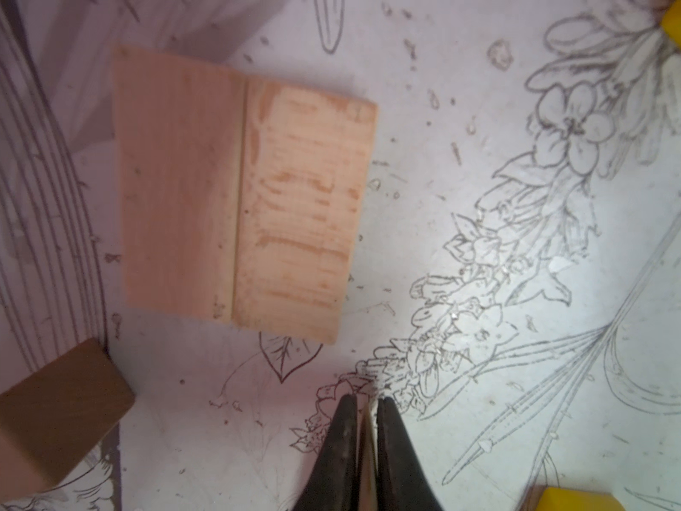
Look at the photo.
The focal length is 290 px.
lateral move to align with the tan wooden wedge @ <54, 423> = 0.090 metres left
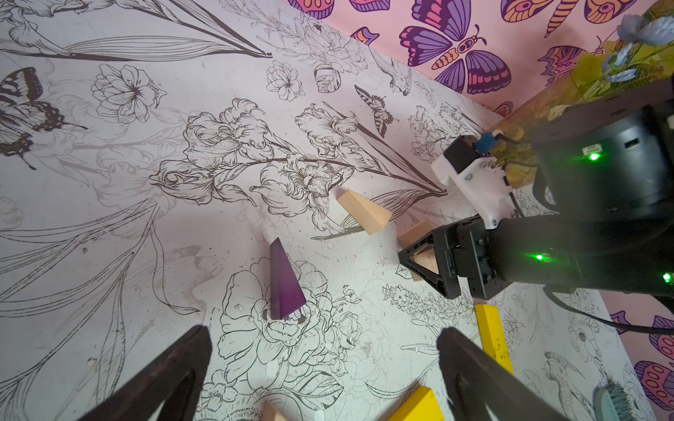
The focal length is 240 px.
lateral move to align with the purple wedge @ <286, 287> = 0.033 metres left
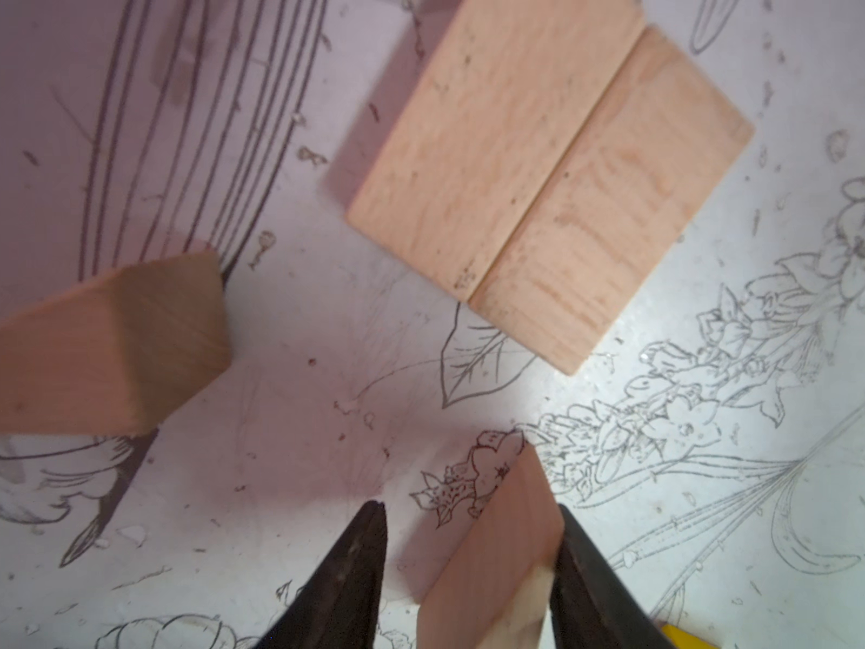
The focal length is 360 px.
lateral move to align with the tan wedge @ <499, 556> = 0.008 metres right
